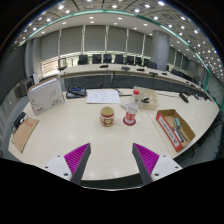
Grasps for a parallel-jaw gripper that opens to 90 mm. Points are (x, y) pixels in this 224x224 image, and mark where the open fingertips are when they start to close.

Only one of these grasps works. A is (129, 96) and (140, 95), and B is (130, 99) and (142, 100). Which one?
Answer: A

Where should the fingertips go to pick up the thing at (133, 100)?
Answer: [[129, 95], [141, 96]]

